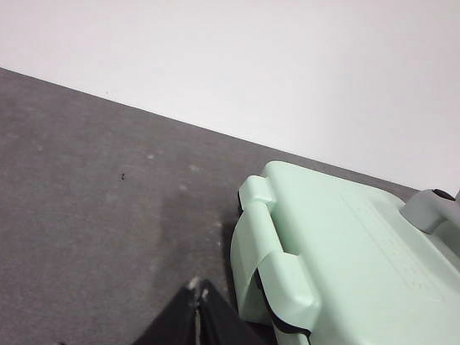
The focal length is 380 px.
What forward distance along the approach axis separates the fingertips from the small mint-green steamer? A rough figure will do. I'd say 10 cm.
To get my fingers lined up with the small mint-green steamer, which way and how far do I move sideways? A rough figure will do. 10 cm right, approximately.
